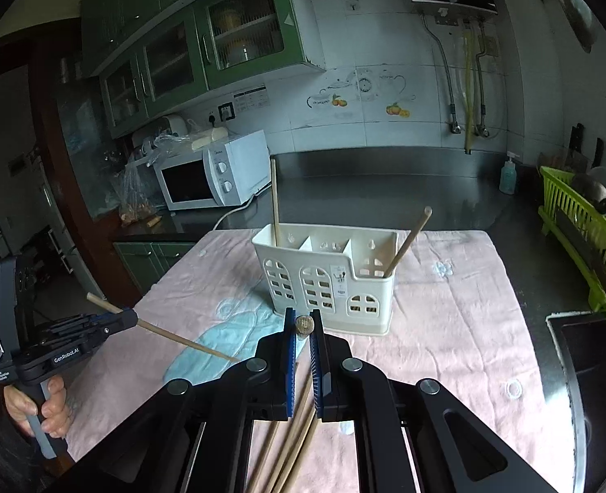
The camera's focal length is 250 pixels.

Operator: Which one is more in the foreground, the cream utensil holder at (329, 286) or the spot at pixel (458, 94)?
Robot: the cream utensil holder at (329, 286)
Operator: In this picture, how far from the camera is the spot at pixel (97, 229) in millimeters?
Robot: 1008 mm
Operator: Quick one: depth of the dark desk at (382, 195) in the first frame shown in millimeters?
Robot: 822 mm
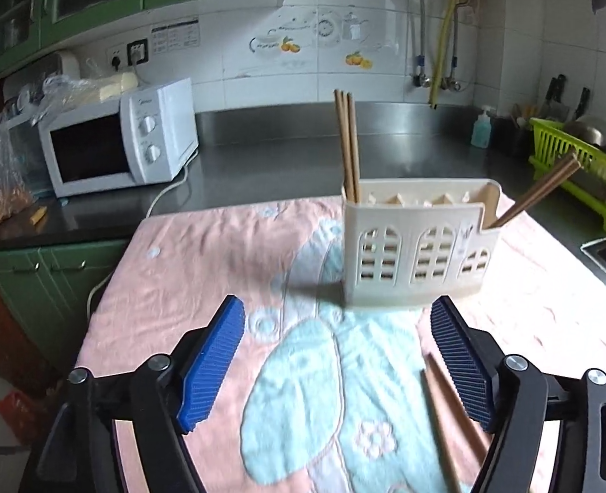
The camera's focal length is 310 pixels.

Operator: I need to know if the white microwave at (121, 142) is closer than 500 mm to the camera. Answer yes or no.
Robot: no
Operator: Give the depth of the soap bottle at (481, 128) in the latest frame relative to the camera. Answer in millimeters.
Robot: 919 mm
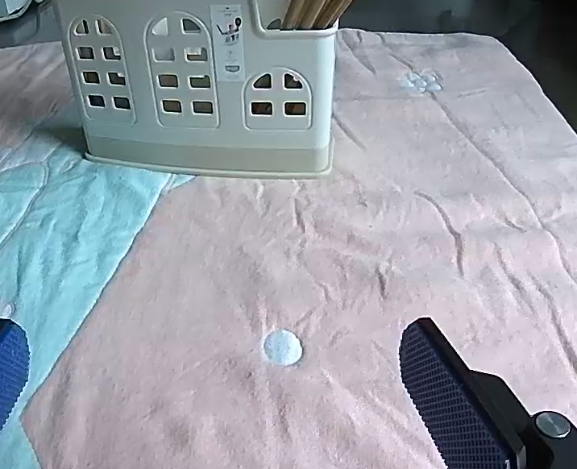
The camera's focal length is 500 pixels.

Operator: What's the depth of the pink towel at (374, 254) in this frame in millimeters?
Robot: 297 mm
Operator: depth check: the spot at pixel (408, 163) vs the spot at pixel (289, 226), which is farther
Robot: the spot at pixel (408, 163)
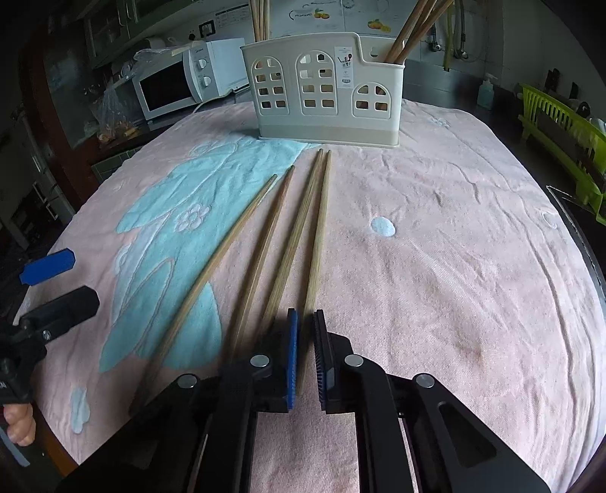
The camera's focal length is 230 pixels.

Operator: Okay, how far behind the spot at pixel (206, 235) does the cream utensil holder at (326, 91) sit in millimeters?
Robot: 31 mm
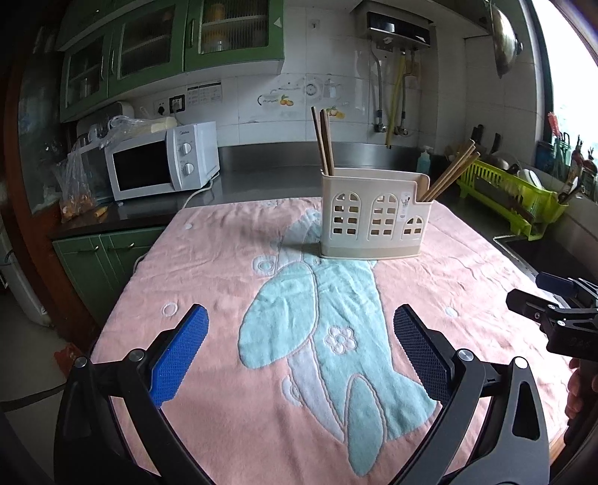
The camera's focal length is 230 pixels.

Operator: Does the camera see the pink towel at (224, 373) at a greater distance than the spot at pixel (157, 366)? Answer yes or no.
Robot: yes
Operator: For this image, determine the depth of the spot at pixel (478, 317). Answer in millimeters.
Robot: 255 mm
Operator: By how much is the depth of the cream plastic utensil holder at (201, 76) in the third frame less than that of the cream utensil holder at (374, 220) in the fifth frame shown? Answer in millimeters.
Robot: 50 mm
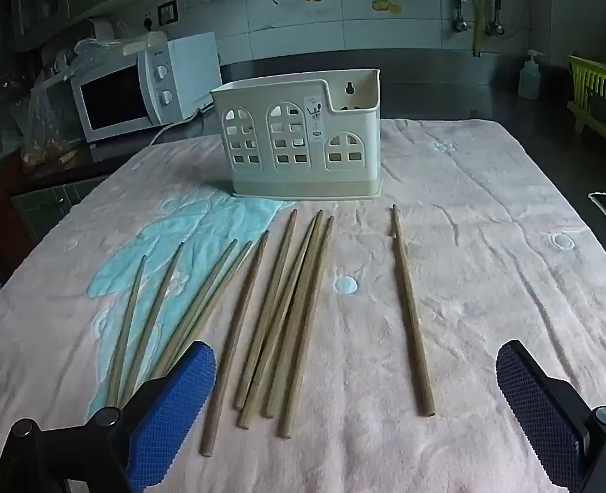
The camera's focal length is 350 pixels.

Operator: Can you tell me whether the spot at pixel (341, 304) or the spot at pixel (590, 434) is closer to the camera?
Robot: the spot at pixel (590, 434)
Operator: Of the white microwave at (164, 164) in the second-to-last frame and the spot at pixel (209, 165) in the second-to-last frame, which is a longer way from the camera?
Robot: the spot at pixel (209, 165) in the second-to-last frame
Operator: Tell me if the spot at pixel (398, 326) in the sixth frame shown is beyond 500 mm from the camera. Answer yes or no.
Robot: no
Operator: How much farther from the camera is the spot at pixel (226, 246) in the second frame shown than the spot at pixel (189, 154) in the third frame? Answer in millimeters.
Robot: 140 mm
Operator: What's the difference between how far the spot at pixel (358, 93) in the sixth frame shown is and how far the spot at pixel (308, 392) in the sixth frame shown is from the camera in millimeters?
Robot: 162 mm
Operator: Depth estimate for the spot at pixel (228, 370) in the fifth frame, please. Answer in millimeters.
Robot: 213 mm
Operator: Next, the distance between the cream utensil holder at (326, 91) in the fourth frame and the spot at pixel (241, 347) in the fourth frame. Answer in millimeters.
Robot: 266 mm
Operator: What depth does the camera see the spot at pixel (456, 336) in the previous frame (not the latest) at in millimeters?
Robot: 236 mm
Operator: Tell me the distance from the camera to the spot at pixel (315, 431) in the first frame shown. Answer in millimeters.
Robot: 241 mm
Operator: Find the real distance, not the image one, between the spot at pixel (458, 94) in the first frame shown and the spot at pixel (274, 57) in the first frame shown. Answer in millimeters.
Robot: 726 mm
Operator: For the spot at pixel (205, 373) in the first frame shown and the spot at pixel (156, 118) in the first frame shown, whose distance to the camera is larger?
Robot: the spot at pixel (156, 118) in the first frame shown
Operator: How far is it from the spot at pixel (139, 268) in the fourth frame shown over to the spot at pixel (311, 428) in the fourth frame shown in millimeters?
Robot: 185 mm
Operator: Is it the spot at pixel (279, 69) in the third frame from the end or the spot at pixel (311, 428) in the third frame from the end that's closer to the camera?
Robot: the spot at pixel (311, 428) in the third frame from the end
